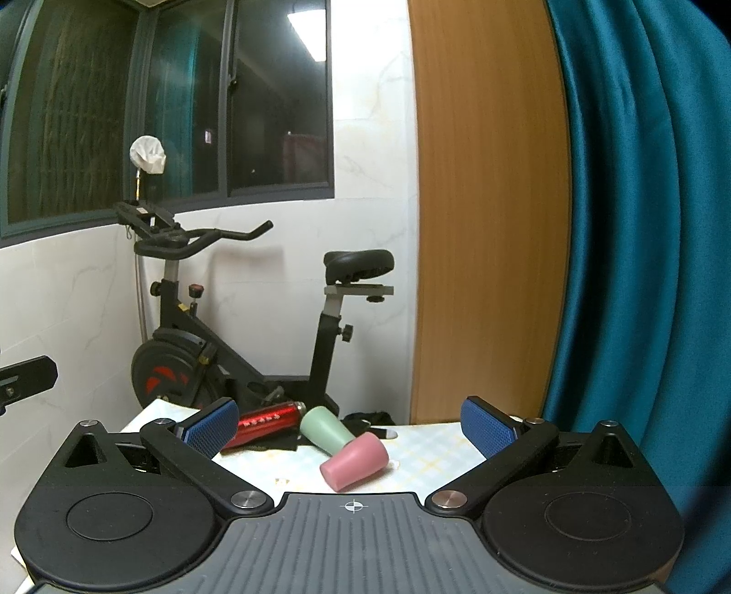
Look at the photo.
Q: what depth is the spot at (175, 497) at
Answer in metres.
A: The spot at (175, 497) appears at a camera distance of 0.051 metres.
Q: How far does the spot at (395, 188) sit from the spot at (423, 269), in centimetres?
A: Going straight from the spot at (423, 269) to the spot at (395, 188) covers 65.2 centimetres.
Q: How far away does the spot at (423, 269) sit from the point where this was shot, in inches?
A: From the lens, the spot at (423, 269) is about 24.5 inches away.
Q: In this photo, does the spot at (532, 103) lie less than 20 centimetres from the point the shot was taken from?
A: No
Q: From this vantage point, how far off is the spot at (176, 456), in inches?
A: The spot at (176, 456) has a depth from the camera of 2.6 inches.
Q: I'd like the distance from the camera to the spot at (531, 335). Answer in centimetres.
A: In camera coordinates, the spot at (531, 335) has a depth of 64.9 centimetres.
